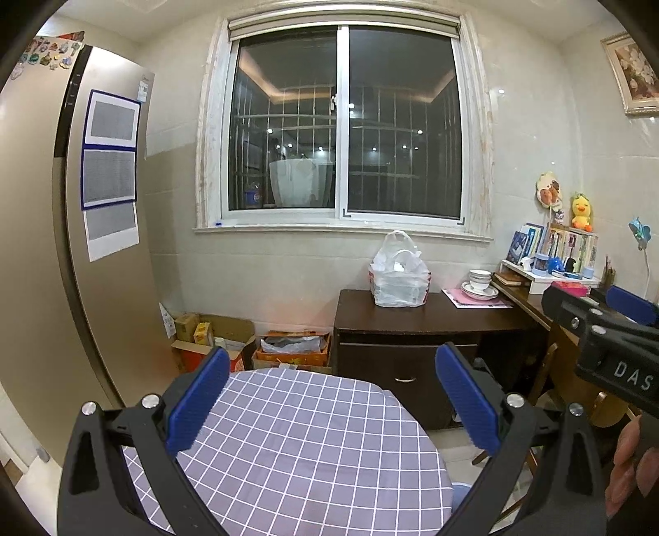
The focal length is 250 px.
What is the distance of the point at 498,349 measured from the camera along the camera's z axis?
1120mm

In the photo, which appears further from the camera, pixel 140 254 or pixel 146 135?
pixel 146 135

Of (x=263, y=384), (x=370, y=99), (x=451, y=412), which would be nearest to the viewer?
(x=263, y=384)

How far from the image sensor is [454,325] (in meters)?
0.910

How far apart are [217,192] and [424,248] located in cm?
119.0

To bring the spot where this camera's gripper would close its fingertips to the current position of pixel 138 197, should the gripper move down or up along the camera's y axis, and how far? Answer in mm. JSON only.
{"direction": "up", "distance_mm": 372}

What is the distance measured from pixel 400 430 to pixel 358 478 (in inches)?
5.23

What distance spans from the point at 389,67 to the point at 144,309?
174.4cm

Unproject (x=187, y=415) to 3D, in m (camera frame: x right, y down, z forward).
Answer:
(-0.050, 0.049, 0.068)

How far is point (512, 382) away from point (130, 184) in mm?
1962

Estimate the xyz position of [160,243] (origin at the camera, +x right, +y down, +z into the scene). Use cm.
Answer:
(-109.2, -20.8, 134.8)

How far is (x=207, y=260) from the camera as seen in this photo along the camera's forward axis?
1346 mm

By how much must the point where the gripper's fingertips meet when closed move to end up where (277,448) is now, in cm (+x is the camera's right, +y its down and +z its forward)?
(-9.3, 26.3, 22.7)

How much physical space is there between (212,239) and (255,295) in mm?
402

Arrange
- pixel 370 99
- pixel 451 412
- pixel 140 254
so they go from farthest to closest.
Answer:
pixel 370 99 > pixel 451 412 > pixel 140 254

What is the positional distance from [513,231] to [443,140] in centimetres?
62.4

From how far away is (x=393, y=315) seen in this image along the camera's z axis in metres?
1.005

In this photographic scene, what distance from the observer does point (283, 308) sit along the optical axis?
1379 millimetres

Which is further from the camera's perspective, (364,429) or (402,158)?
(402,158)

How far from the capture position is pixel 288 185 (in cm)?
135.0

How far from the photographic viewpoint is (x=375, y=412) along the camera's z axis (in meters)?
0.445

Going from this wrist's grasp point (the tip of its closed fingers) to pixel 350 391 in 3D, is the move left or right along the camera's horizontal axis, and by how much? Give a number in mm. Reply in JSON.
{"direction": "right", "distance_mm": 40}

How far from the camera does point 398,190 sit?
1.245m

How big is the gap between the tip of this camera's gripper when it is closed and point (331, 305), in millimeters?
1217

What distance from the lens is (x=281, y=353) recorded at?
3.887 ft

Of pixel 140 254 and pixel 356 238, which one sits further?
pixel 356 238

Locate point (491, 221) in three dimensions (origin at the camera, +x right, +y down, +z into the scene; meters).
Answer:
(0.832, -0.282, 1.116)
